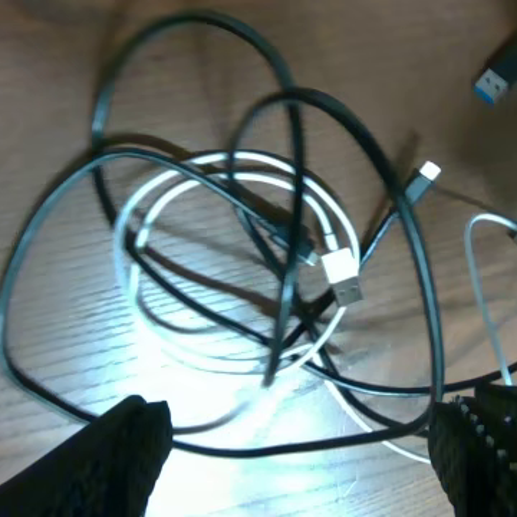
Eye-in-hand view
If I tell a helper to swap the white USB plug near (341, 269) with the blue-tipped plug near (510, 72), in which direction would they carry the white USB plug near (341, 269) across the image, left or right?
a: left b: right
b

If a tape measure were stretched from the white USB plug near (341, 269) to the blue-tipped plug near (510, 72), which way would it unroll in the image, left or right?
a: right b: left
a

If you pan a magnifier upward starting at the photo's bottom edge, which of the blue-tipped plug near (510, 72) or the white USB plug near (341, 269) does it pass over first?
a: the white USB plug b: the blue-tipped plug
a

